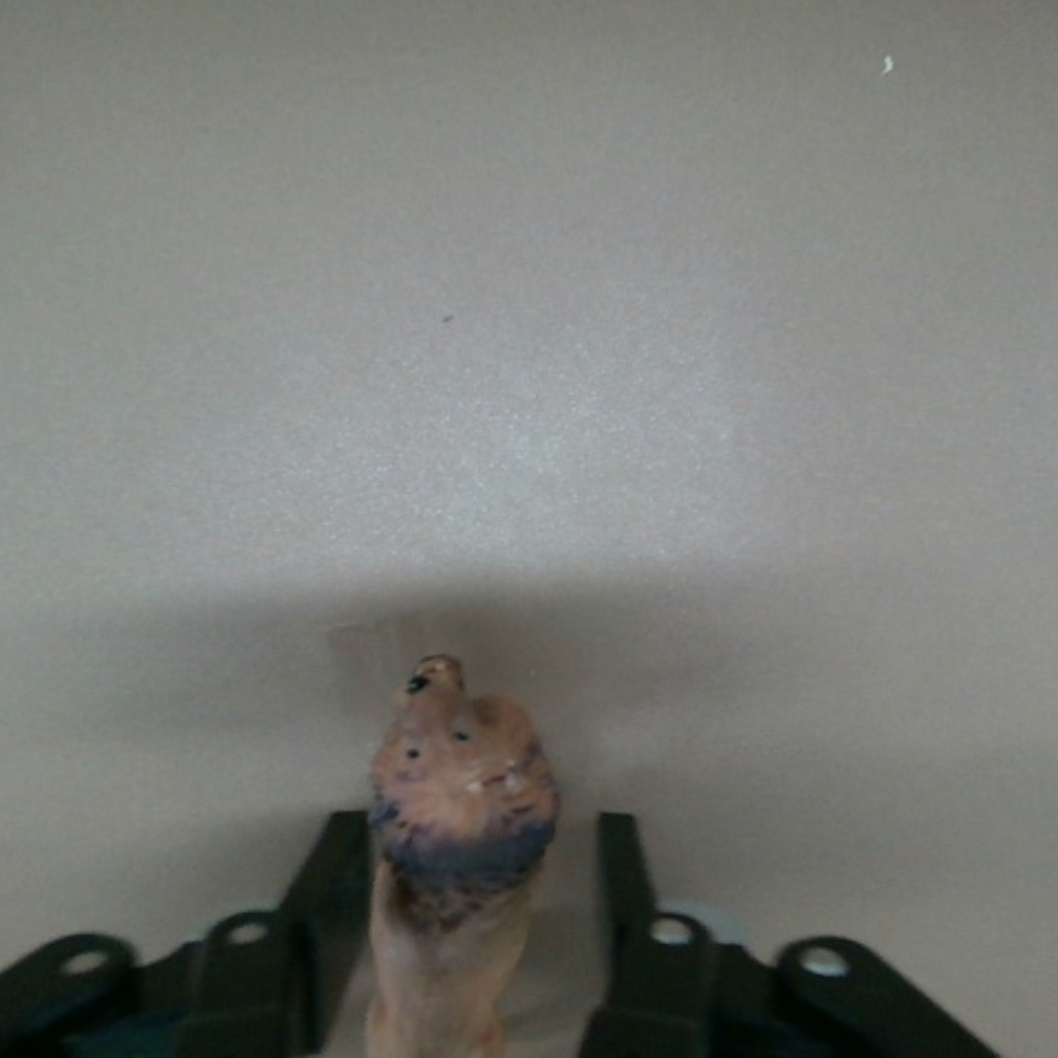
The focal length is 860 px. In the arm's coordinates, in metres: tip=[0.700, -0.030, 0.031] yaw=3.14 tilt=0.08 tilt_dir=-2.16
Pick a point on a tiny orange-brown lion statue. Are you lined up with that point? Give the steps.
Tiny orange-brown lion statue: at (459, 849)
Where the gripper would land: (480, 861)
Error right in the picture ≈ -0.002 m
Error up in the picture ≈ 0.012 m
Picture right, in the arm's axes = (cos(yaw), sin(yaw)) = (cos(3.14), sin(3.14)) = (-1.000, 0.002)
Picture up, in the arm's axes = (-sin(yaw), cos(yaw)) = (-0.002, -1.000)
Move = error right × picture right + error up × picture up = -0.002 × (-1.000, 0.002) + 0.012 × (-0.002, -1.000) = (0.002, -0.012) m
Goal = tip + move = (0.700, -0.030) + (0.002, -0.012) = (0.702, -0.042) m
Distance to move = √(0.002² + (-0.012)²) = 0.012 m
Lined up (within 0.02 m)? 0.012 < 0.02, so yes
